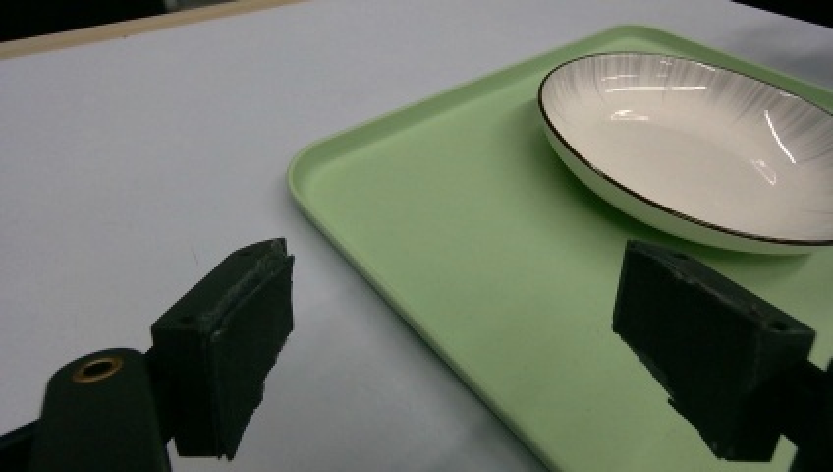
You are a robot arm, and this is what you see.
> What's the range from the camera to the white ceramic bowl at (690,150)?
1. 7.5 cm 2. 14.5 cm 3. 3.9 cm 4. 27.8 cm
4
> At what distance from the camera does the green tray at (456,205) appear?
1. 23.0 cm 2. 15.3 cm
1
